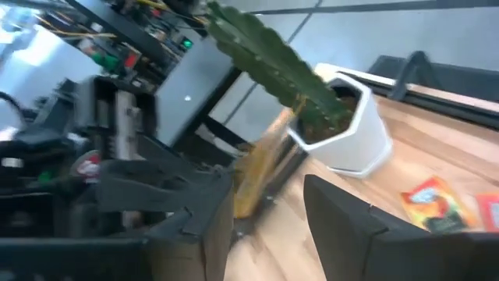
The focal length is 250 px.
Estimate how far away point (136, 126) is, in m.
0.198
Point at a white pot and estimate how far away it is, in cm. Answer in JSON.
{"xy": [352, 152], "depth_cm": 39.6}
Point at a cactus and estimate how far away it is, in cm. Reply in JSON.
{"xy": [250, 42], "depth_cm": 30.0}
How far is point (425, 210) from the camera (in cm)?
35.7
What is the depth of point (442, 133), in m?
0.394
